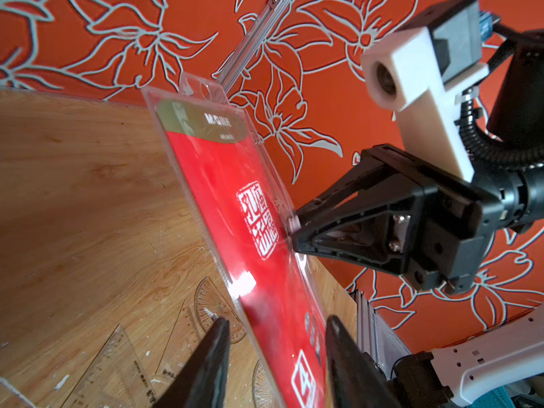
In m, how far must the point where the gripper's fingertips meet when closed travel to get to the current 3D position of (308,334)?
0.04

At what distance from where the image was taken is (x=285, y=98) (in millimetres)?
664

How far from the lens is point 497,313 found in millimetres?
606

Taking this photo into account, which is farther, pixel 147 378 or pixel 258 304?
pixel 147 378

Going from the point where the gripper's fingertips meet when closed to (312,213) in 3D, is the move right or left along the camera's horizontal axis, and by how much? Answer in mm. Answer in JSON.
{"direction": "right", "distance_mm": 28}

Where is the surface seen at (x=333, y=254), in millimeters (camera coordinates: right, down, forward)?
(45, 34, 167)

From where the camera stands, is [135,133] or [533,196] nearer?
[533,196]

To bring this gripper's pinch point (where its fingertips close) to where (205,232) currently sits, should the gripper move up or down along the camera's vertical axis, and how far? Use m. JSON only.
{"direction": "up", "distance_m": 0.038}

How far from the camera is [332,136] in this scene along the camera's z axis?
645 mm

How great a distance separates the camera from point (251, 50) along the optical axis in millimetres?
656

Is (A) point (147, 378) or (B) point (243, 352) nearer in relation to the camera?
(A) point (147, 378)

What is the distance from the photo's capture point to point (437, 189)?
0.14 metres

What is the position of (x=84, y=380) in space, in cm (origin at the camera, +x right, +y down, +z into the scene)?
(-16.4, 14.5, 20.8)

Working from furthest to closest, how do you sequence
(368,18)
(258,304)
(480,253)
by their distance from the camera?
(368,18), (480,253), (258,304)

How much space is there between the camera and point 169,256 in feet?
1.12

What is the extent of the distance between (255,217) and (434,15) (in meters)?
0.13

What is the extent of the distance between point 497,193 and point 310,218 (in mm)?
116

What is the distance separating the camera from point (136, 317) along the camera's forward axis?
0.27 metres

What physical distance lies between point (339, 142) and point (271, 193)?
1.796 ft

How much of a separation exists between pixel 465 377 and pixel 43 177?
655 millimetres

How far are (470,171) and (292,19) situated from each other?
2.162 feet

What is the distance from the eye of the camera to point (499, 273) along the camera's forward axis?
0.58 meters

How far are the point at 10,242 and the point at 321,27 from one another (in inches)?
27.88

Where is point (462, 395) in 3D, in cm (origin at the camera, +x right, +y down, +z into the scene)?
(29.7, 27.8, 35.8)

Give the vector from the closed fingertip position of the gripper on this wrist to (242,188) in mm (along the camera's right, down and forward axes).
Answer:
(-17, -55, 22)

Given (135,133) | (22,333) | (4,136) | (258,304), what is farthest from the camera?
(135,133)

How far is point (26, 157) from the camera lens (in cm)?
28.7
